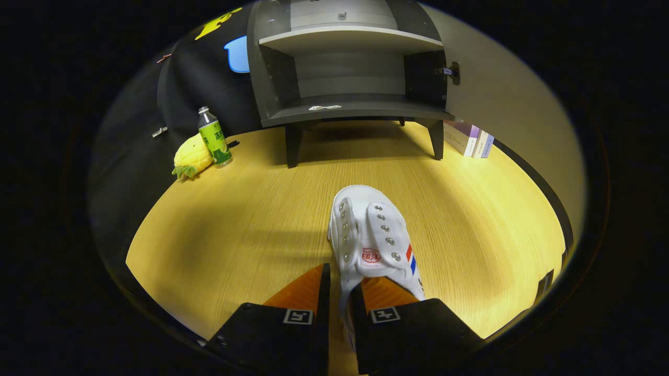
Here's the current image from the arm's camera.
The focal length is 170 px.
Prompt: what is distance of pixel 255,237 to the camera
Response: 6 inches

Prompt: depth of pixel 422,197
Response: 7 inches

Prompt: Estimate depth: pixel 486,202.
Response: 7 inches

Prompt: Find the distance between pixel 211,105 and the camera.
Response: 12 inches

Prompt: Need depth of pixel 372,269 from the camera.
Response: 4 inches

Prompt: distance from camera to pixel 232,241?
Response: 6 inches

